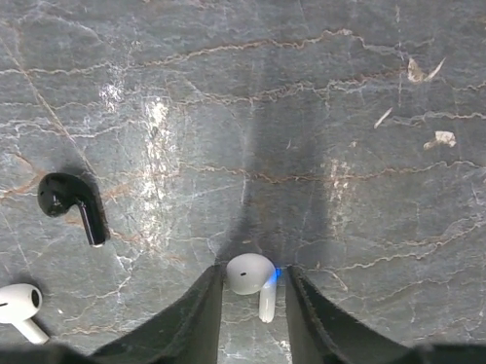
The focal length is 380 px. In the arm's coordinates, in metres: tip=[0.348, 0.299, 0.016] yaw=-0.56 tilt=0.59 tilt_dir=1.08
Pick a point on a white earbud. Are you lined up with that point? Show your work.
White earbud: at (251, 273)
Going straight down, the gripper lands at: (254, 275)
Gap right in the image ≈ 0.000 m
Gap up in the image ≈ 0.002 m
Image right, in the arm's axes = (cos(yaw), sin(yaw)) = (cos(-0.56), sin(-0.56)) = (0.847, -0.531)
Image up, in the arm's axes = (-sin(yaw), cos(yaw)) = (0.531, 0.847)
Move = gap right × image right + gap up × image up = 0.000 × (0.847, -0.531) + 0.002 × (0.531, 0.847) = (0.001, 0.002) m
Target = tip + move = (0.348, 0.299) + (0.001, 0.002) = (0.349, 0.301) m
Length of the move = √(0.001² + 0.002²) = 0.002 m
Lined up (within 0.02 m)? 0.002 < 0.02, so yes
